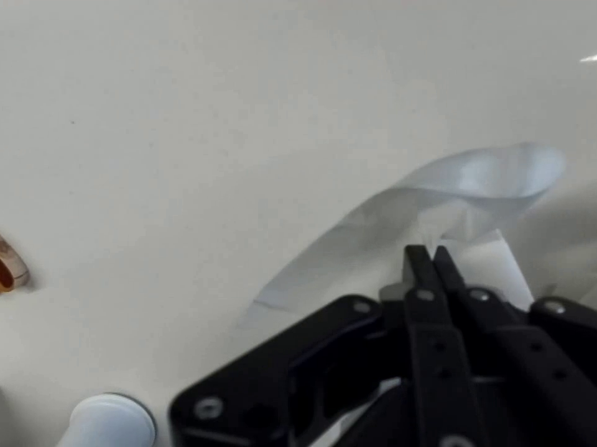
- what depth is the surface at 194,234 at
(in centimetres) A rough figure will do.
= 25
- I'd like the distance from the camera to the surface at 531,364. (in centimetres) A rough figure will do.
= 9
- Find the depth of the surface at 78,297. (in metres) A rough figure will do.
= 0.27
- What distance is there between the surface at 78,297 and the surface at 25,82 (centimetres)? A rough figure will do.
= 12
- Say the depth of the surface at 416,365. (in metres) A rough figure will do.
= 0.09
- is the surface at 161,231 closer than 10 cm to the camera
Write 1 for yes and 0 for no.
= 0
